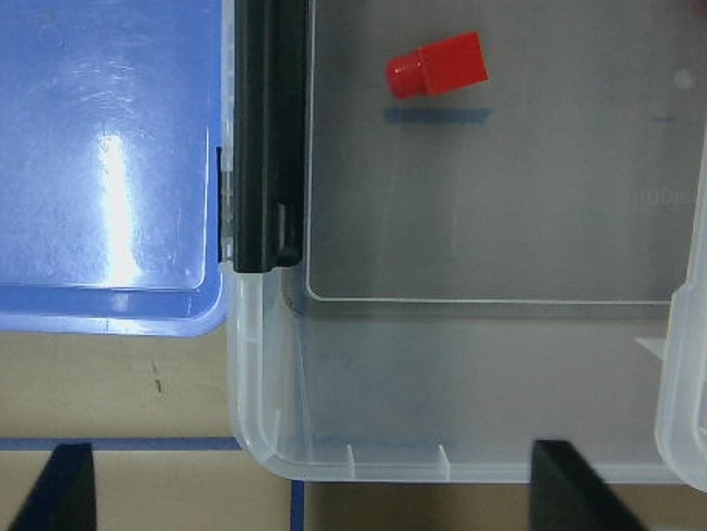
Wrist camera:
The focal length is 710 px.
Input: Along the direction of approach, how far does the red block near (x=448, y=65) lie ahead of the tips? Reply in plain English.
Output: It's 28.8 centimeters.
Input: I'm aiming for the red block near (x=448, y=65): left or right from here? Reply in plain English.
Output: Going by the photo, right.
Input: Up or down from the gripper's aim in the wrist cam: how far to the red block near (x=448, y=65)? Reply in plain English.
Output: It's 10.5 centimeters up.
